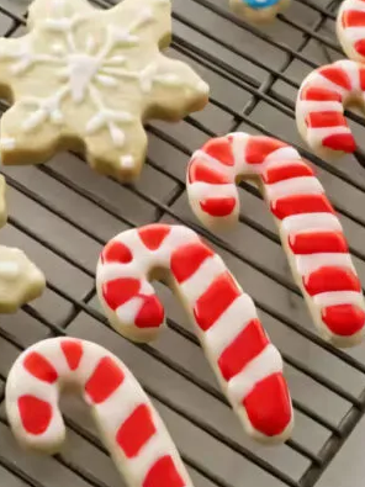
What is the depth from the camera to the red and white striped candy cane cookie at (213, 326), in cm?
60.6
